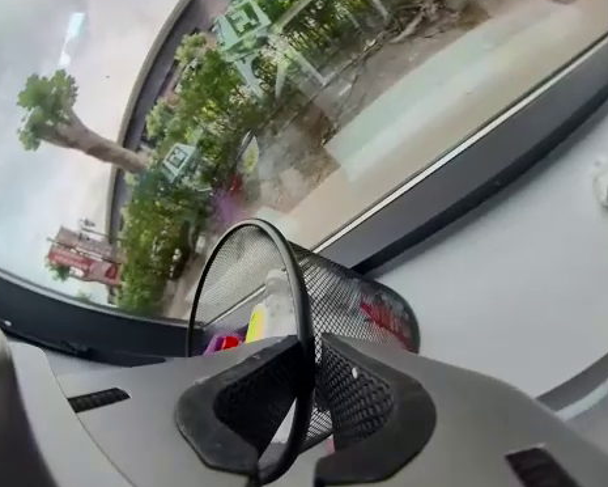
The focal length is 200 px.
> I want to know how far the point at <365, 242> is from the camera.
31.4 centimeters.
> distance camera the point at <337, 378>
8.4 centimeters.
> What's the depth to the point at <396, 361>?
7.3 centimeters.
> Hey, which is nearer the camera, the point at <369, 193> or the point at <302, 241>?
The point at <369, 193>.
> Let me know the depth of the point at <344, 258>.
33.7 centimeters.
